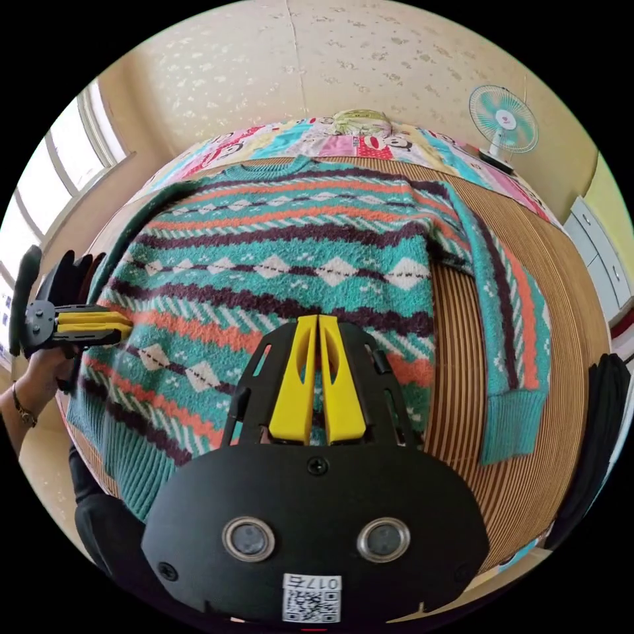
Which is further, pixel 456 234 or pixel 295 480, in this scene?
pixel 456 234

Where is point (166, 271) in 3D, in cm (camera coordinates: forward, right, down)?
(26.5, -27.0, -9.1)

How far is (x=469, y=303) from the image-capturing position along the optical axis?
195mm

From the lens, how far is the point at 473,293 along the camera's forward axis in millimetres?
201

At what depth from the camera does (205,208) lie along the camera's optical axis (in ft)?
1.113

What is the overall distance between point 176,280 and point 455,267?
431mm

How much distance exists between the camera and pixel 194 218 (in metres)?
0.324

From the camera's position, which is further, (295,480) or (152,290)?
(152,290)

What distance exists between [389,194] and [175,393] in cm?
47.3

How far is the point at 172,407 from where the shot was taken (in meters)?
0.174

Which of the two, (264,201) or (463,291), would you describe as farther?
(264,201)

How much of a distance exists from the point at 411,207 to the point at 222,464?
38.6cm

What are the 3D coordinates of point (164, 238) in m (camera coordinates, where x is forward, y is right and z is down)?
(0.310, -0.337, -0.188)

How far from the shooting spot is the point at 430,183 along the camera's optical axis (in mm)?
294

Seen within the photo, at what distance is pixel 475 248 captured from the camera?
21.1 centimetres

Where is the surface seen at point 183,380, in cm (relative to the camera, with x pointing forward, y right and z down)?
(18.8, -16.1, 7.1)

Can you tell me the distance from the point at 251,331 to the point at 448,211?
406 mm

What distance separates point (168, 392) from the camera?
0.601 ft

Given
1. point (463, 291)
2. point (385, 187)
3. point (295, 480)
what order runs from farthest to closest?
point (385, 187), point (463, 291), point (295, 480)

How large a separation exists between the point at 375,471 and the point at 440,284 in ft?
0.797

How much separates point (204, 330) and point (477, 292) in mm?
364

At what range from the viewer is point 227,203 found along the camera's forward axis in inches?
12.98

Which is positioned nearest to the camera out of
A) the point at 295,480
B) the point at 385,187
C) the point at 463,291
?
the point at 295,480
